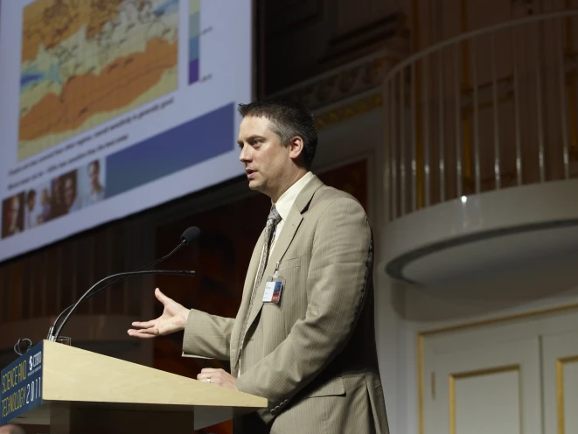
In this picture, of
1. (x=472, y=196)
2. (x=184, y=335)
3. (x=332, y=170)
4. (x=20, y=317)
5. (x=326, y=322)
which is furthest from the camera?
(x=20, y=317)

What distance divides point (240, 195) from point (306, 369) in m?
9.28

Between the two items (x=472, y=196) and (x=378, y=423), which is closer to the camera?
(x=378, y=423)

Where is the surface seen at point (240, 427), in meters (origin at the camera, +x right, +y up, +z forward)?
(-0.11, -0.48, 4.64)

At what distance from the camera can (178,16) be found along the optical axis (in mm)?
11021

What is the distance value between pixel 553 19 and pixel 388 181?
1.24 m

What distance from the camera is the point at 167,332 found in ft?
17.5

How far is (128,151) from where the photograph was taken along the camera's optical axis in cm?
1126

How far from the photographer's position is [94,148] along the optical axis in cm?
1170

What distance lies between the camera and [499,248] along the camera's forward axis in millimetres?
10008

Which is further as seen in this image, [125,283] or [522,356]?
[125,283]

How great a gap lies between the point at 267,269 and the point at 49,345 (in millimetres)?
1226

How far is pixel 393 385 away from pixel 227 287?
2238mm

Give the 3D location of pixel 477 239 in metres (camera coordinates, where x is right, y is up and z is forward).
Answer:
(0.90, -0.11, 9.76)

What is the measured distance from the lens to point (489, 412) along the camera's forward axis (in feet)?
34.8

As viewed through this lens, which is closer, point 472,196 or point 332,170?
point 472,196

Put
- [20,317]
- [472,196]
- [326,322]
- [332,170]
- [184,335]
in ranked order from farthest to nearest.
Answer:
[20,317] → [332,170] → [472,196] → [184,335] → [326,322]

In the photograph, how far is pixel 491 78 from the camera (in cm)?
1125

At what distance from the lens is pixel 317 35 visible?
43.5 ft

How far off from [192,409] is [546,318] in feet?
21.1

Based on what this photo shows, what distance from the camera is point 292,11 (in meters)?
13.7

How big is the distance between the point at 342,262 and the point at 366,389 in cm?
30

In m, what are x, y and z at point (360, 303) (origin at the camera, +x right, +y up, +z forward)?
(0.16, -0.19, 4.55)
